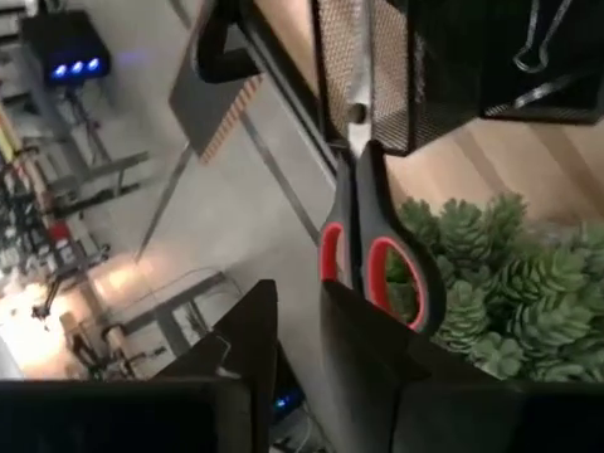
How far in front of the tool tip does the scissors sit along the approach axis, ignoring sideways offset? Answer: 3.2 inches
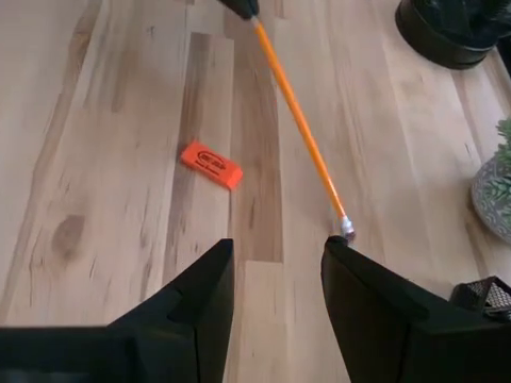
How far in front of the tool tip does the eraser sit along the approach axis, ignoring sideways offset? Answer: 6.6 inches
